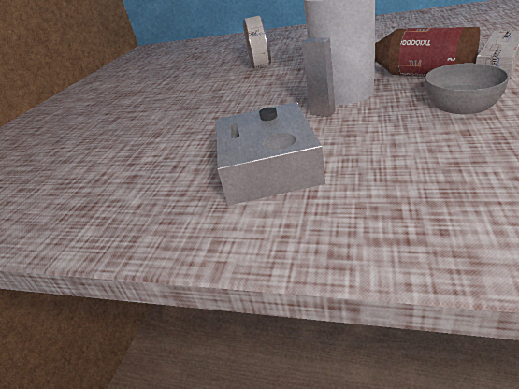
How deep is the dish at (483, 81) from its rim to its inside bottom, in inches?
1.0
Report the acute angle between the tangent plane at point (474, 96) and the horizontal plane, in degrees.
85
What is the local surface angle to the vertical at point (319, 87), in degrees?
0
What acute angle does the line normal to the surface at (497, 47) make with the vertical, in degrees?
0
